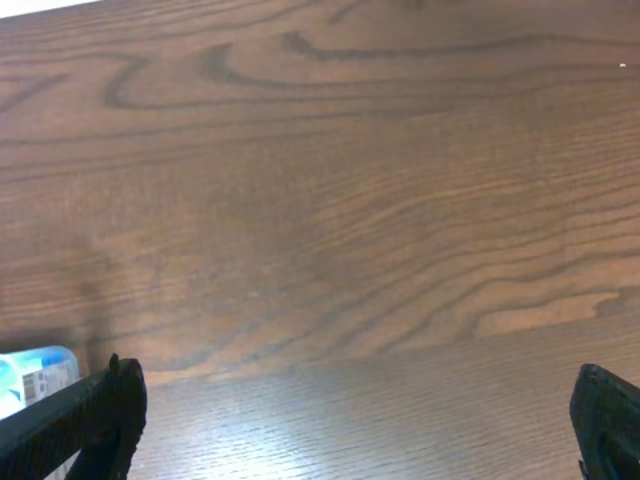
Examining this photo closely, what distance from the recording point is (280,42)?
0.384 m

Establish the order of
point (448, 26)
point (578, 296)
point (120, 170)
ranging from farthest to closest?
point (120, 170) > point (448, 26) > point (578, 296)

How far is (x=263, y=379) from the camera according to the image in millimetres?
362

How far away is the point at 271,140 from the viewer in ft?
1.239

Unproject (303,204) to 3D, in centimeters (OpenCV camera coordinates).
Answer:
(-1.3, -3.0, 36.9)

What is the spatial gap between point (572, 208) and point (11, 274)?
48.4 centimetres

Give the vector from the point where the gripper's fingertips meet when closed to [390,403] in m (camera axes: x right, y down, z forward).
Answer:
(0.049, 0.098, 0.252)

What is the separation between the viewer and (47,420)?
0.241 feet

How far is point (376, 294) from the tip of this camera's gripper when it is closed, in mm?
264

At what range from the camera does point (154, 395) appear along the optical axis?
373mm

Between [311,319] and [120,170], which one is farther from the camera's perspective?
[120,170]

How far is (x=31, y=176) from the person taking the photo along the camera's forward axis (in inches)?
15.91

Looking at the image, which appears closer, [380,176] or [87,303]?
[380,176]

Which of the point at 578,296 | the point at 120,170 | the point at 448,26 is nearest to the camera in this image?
the point at 578,296

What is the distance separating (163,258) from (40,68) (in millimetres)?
210

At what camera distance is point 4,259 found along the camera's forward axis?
1.316ft

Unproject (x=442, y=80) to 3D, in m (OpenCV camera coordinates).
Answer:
(0.105, -0.137, 0.362)

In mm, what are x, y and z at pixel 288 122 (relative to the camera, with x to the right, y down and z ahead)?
(-26, -102, 377)

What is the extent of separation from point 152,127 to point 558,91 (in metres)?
0.352

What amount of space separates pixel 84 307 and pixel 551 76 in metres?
0.445

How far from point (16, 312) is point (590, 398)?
44.6 centimetres

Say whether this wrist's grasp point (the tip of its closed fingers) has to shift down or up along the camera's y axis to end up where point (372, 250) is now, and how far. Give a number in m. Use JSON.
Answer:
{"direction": "up", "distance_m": 0.026}

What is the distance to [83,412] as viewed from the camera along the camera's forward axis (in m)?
0.080

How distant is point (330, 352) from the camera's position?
1.170 ft

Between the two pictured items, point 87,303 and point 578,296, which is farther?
point 87,303

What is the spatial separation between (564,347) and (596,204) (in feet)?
0.394

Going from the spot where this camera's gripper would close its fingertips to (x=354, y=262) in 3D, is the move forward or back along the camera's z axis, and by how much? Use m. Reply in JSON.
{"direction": "forward", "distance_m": 0.265}
